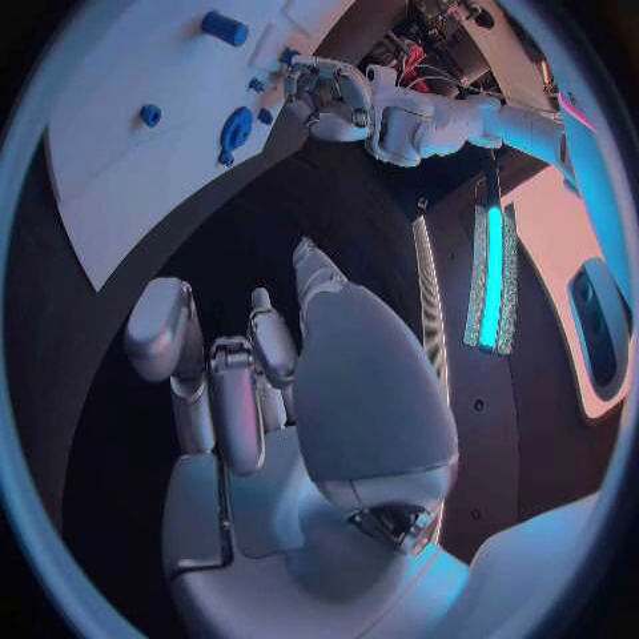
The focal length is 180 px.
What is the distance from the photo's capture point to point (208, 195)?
0.920 feet

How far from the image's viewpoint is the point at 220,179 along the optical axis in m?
0.28

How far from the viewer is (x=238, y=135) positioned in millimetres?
198

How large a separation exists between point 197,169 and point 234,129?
0.233ft

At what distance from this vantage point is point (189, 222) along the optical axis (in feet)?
0.91

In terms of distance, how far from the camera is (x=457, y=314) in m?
1.34

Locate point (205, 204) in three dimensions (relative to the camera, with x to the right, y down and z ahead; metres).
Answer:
(-0.216, -0.184, 0.294)

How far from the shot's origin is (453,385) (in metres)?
1.13

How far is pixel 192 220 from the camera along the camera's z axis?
0.28 m

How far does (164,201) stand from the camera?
0.552 ft

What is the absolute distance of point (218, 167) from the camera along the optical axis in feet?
0.78

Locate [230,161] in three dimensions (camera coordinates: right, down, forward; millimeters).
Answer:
(-133, -203, 229)

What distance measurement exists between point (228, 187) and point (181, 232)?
0.14 m

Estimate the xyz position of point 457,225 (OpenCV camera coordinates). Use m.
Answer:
(1.767, -0.924, 1.684)

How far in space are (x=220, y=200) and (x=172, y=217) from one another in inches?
6.04
